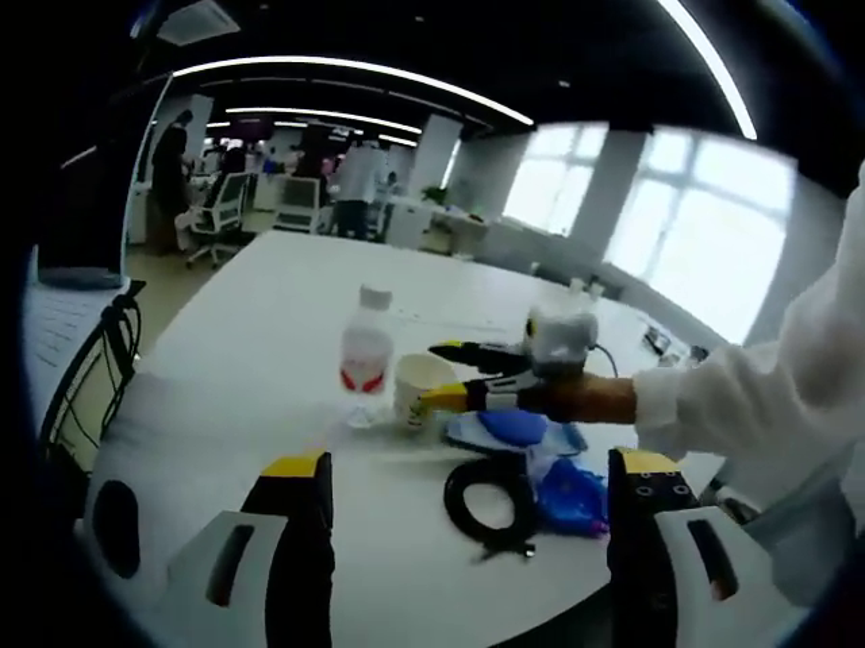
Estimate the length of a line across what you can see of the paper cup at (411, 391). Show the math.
True size: about 8.9 cm
Endpoints: (395, 415), (437, 357)
Size in the image = sqrt((437 - 395)^2 + (415 - 357)^2) = 72 px
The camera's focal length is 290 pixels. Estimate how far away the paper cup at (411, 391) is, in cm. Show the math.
Depth = focal length * true size / size in the image = 290 * 8.9 / 72 = 35.8 cm
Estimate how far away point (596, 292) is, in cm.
148.3
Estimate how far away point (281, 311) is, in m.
0.470
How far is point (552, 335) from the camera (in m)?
0.288
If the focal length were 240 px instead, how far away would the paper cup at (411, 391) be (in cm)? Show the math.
Depth = focal length * true size / size in the image = 240 * 8.9 / 72 = 29.7 cm
